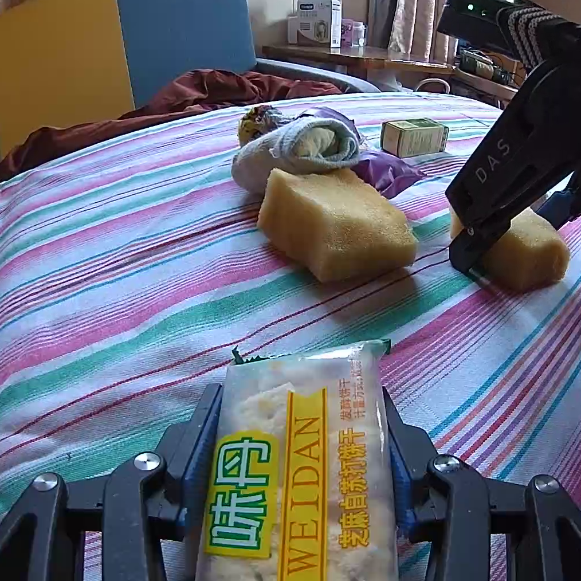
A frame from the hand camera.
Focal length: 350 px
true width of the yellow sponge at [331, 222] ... 8 cm
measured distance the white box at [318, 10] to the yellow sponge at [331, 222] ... 126 cm
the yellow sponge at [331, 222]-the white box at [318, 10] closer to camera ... The yellow sponge
